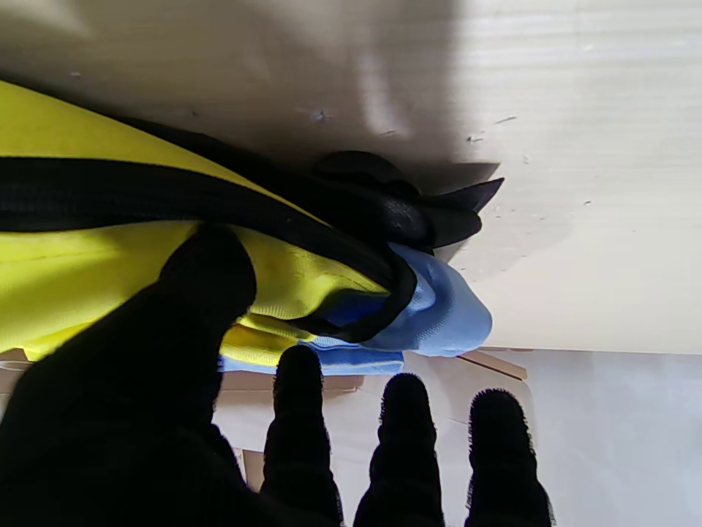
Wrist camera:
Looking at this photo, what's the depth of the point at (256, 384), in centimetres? 60.2
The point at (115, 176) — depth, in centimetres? 8.7
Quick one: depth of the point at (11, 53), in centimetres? 10.5
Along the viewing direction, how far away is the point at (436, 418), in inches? 23.4
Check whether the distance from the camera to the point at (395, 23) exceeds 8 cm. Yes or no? Yes.
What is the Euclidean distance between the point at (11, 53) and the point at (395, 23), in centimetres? 10.6
